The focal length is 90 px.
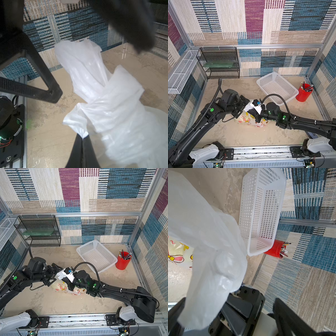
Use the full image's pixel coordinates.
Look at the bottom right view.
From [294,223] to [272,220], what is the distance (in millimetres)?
383

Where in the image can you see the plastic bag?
(190, 226)

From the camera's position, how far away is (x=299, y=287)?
0.726 m

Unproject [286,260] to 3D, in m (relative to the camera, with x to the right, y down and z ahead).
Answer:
(0.258, 0.066, 0.822)

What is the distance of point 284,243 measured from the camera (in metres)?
0.611

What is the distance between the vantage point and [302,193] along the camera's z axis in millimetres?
647

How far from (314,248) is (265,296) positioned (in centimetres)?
48.1

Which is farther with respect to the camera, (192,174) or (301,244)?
(301,244)

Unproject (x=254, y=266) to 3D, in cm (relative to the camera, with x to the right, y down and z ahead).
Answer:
(1.1, 10.1, 74.9)

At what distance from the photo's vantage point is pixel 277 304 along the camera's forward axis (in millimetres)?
91

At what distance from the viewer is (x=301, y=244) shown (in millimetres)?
818

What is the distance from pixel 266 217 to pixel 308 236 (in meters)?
0.408

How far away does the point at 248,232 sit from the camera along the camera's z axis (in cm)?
39.3

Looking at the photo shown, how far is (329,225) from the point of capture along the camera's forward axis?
0.772 meters

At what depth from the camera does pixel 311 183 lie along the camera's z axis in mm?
575

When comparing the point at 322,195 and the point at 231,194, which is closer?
the point at 231,194

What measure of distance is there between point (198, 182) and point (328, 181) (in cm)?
61.3

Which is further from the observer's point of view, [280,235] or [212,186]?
[280,235]
